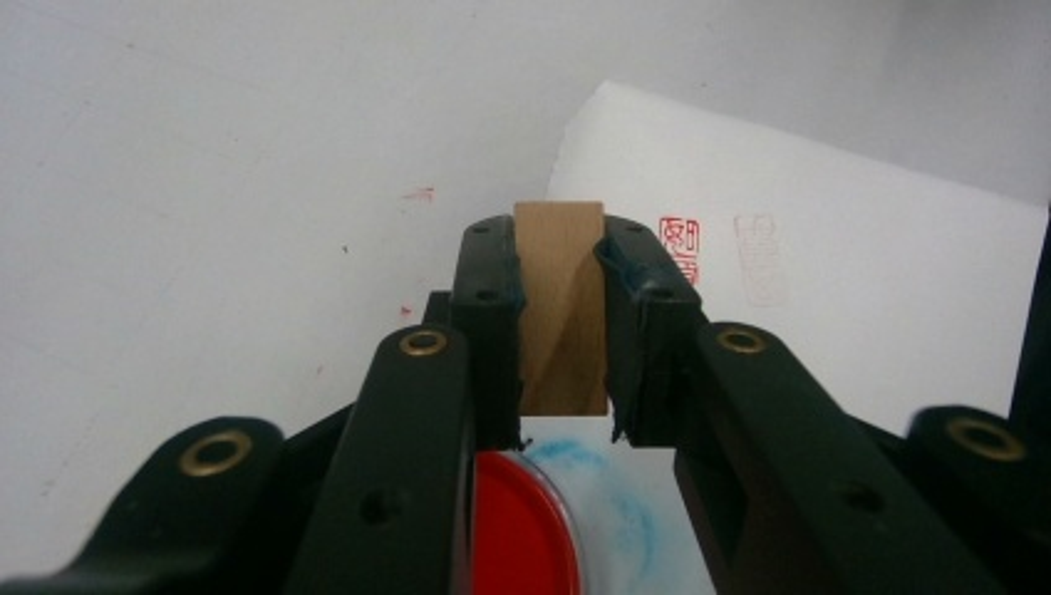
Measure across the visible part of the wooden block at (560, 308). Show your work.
True span ≈ 4.0 cm
Opposite edges: (559, 204), (562, 415)
Span in the image = √((562 - 559)² + (415 - 204)²) = 211 px
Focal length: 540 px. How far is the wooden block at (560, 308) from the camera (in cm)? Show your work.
Depth = focal length · true span / span in the image = 540 · 4.0 / 211 = 10.2 cm
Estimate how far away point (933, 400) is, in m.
0.16
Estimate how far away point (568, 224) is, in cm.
9.9
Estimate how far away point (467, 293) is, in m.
0.08
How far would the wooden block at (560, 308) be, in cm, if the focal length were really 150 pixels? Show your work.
Depth = focal length · true span / span in the image = 150 · 4.0 / 211 = 2.8 cm
